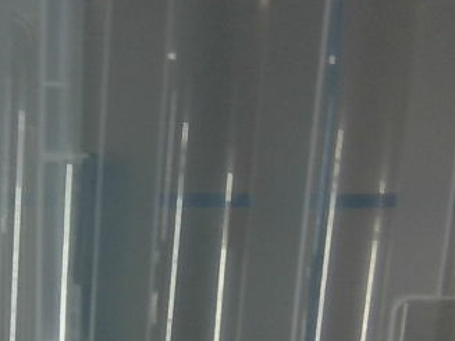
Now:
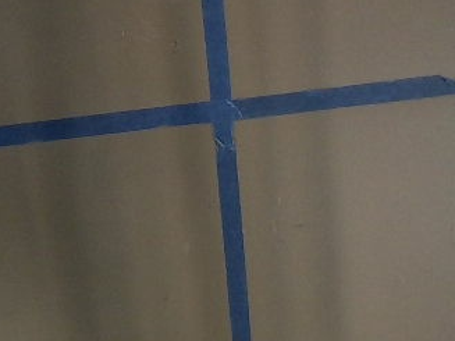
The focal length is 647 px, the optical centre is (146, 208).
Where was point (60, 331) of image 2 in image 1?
out of view
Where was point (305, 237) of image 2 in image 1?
[355, 293]
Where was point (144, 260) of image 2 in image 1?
[245, 298]
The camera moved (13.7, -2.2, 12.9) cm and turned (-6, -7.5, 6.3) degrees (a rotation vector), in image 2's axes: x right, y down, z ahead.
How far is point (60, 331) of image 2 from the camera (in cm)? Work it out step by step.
Same point in image 1: out of view, so can't triangulate
Depth ≈ 33.8 cm
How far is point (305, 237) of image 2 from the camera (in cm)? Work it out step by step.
Same point in image 1: (355, 293)
Lens distortion: small
Without the rotation = (355, 293) rotated by (6, 7.5, -6.3) degrees = (456, 198)
Disparity in x = 456 - 305 = 151 px
Pixels from centre = 456 - 146 = 310 px
Depth = (focal length × move right - pixels from centre × move ahead) / disparity = (647 × 13.7 - 310 × 12.9) / 151 = (8863.9 - 3999) / 151 = 4864.9 / 151 = 32.2 cm
